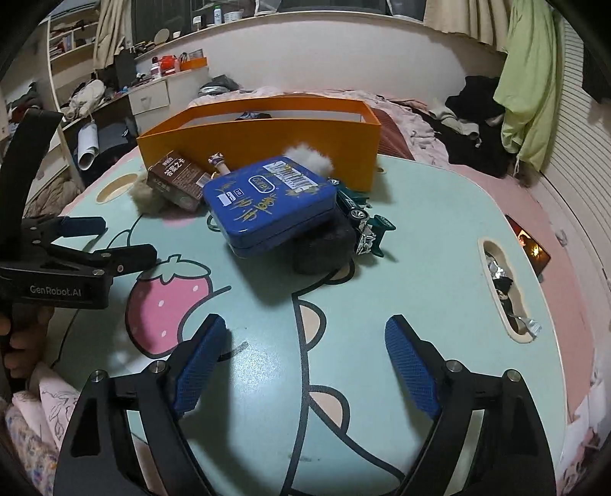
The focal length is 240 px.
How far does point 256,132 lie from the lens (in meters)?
0.171

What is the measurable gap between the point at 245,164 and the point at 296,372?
17.1 cm

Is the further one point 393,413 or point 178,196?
point 178,196

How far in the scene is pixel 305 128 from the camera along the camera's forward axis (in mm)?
163

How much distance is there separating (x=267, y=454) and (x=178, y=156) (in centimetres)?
22.8

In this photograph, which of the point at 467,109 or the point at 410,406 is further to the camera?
the point at 467,109

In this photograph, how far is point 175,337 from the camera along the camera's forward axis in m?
0.111

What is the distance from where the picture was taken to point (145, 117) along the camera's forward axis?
1.029 m

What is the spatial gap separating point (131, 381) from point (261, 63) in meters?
1.567

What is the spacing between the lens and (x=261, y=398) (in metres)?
0.093

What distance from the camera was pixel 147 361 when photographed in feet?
0.325

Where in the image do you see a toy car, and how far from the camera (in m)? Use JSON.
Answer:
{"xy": [363, 221], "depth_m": 0.133}

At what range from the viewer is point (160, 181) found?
0.162 m

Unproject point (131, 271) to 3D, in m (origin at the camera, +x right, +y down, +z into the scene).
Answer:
(-0.112, 0.010, 0.123)

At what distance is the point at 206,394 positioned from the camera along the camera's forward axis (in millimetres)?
92

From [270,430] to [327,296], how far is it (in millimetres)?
79

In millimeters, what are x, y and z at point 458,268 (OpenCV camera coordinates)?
(114, 9, 146)

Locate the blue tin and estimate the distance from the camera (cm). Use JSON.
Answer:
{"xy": [267, 202], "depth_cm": 11.4}

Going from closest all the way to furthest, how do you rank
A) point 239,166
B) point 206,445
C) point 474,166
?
point 206,445
point 239,166
point 474,166
